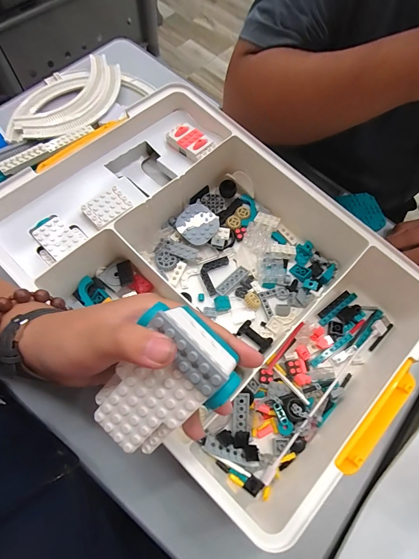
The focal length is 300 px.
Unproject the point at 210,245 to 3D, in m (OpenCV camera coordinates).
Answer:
(0.002, -0.040, 0.387)

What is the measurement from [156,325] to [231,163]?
0.318m

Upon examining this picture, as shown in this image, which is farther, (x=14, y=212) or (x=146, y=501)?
(x=14, y=212)

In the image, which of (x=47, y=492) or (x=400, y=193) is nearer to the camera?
(x=47, y=492)

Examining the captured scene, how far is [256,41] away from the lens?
0.407m

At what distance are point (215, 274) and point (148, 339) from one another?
0.804 feet

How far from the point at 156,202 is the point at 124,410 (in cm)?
24.5

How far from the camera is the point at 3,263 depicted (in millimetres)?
312

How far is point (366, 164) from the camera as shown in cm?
52.3

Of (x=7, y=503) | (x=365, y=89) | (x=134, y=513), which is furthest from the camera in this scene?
(x=365, y=89)

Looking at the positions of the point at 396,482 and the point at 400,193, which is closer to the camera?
the point at 396,482

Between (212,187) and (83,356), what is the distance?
326 millimetres

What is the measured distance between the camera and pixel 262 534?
21.5 cm

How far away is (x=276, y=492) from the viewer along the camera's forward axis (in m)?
0.277

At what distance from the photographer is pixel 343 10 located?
1.231 ft

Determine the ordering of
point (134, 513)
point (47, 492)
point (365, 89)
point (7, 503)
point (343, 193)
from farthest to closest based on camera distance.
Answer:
point (343, 193) → point (365, 89) → point (134, 513) → point (47, 492) → point (7, 503)

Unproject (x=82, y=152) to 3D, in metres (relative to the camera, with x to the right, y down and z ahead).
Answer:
(-0.142, -0.140, 0.363)

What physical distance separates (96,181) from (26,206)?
0.266ft

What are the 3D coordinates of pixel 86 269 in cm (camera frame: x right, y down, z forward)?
(-13.1, -0.9, 33.2)

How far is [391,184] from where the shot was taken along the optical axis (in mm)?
537

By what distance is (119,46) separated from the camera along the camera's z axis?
1.849 ft

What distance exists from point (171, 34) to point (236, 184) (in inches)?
70.61

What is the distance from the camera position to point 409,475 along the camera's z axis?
29.2 centimetres
